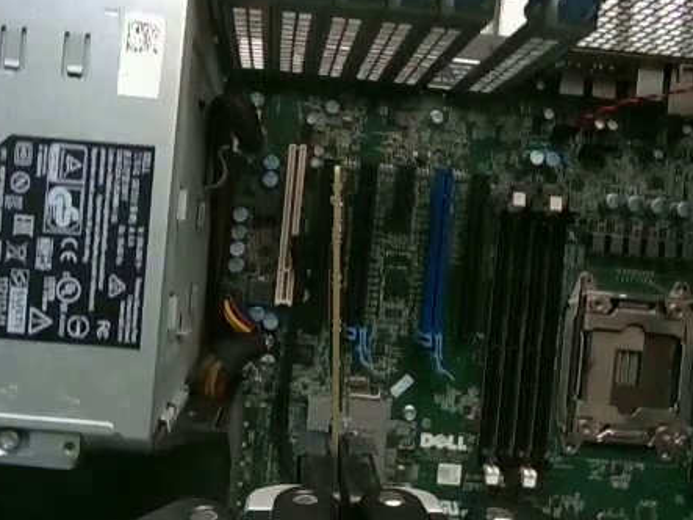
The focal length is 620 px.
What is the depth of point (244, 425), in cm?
34.2
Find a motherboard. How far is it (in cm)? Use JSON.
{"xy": [527, 240], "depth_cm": 34.2}
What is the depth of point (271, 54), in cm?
30.1
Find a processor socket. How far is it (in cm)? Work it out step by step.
Location: (628, 346)
Edges: (621, 444), (632, 295)
Apparent span = sqrt((632 - 621)**2 + (444 - 295)**2) = 149 px
Actual span ~ 8.3 cm
Distance from the camera = focal length * actual span / apparent span = 620 * 8.3 / 149 = 34.5 cm
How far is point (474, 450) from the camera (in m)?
0.346
